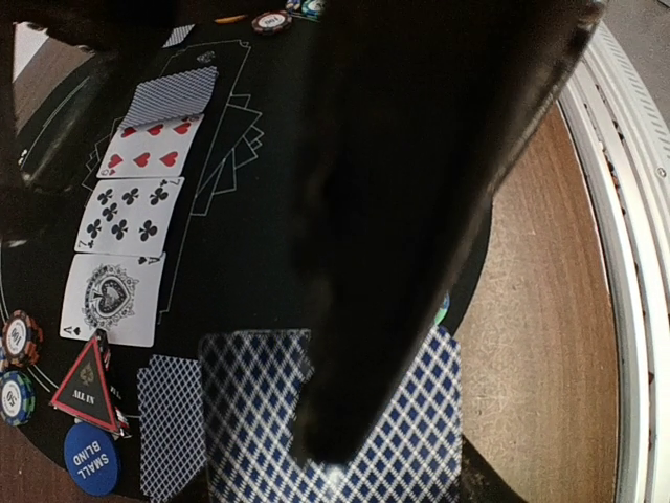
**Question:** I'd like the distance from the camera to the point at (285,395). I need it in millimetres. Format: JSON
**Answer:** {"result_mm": 68}

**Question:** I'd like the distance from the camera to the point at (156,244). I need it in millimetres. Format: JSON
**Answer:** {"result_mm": 208}

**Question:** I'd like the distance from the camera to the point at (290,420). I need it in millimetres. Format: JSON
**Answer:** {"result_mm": 66}

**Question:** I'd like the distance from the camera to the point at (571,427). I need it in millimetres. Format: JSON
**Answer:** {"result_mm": 163}

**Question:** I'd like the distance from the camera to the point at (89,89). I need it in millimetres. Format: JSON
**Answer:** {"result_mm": 78}

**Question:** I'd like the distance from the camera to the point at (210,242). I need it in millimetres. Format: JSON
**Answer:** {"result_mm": 208}

